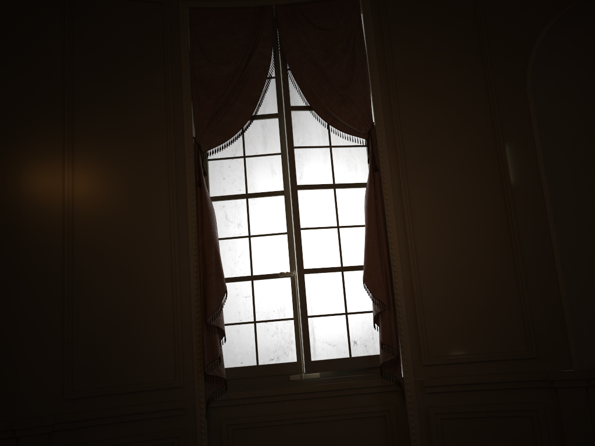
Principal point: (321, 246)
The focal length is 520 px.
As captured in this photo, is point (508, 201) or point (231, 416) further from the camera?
point (231, 416)

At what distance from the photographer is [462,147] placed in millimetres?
3476

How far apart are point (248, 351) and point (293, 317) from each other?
1.30ft

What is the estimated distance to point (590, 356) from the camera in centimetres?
316

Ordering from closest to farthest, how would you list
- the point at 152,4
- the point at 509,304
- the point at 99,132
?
the point at 509,304
the point at 99,132
the point at 152,4

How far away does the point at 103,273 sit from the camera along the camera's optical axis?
3.34 m

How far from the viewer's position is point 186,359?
133 inches

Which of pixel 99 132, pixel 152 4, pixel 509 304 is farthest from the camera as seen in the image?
pixel 152 4

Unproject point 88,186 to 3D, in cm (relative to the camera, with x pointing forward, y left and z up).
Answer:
(341, 154, 40)

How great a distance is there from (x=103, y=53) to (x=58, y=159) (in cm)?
85

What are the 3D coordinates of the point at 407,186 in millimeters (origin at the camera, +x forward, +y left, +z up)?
(3540, -589, 417)

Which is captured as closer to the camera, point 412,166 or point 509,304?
point 509,304

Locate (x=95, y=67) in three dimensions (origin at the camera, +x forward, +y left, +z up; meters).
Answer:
(3.58, 1.57, 1.24)

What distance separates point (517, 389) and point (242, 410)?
1823mm

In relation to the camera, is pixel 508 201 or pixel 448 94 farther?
pixel 448 94

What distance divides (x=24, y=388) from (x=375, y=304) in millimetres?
2193

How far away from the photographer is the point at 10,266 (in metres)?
3.12

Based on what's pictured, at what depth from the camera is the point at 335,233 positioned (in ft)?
12.3

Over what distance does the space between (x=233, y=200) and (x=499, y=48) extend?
2.14 m

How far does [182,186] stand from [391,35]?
6.13 ft

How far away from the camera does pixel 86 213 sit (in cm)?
337

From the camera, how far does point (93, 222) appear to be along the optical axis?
3.38 metres

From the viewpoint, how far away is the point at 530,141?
10.8ft
